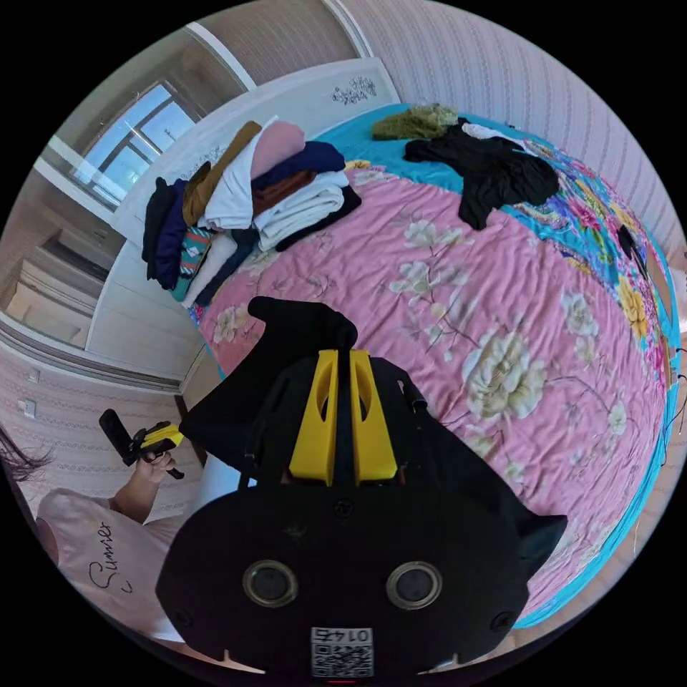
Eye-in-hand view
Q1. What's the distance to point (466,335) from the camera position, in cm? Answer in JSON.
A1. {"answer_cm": 32.1}

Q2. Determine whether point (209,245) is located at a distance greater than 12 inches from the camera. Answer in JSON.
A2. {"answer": true}

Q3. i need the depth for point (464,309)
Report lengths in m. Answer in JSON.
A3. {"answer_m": 0.330}

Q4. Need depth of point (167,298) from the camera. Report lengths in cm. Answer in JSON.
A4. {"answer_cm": 95.3}

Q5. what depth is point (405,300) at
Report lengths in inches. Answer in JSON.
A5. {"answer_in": 14.6}

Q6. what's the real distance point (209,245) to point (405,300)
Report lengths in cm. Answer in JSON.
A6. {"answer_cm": 61.8}

